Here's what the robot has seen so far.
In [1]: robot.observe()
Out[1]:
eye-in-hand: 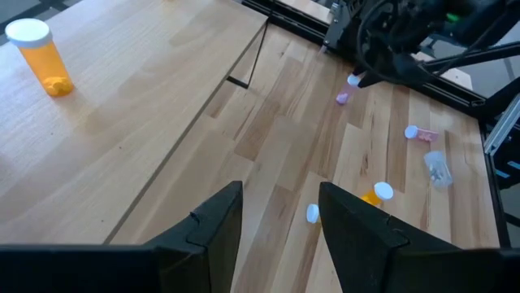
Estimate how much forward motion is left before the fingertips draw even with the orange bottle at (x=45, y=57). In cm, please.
12.1
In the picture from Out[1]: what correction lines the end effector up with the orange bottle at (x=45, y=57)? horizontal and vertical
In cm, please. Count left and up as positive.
(+18.2, +5.3)
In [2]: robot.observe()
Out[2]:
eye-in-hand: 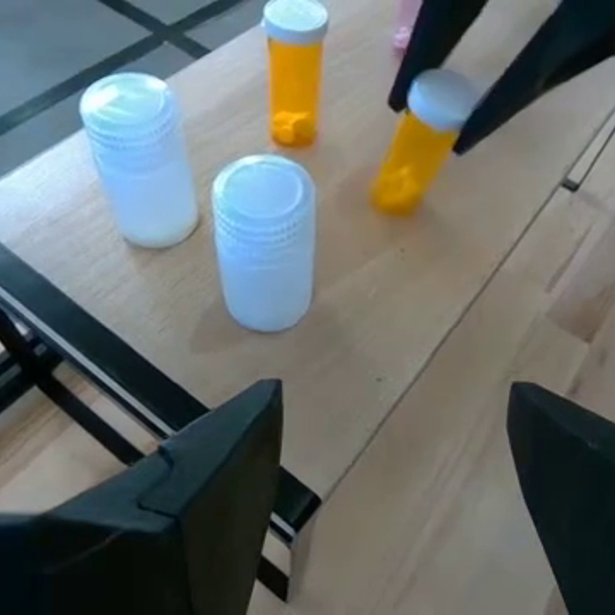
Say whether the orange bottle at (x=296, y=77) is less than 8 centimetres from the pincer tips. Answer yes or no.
no
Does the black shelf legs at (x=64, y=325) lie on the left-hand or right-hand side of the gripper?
left
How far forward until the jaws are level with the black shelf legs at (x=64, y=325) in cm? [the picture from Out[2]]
6.1
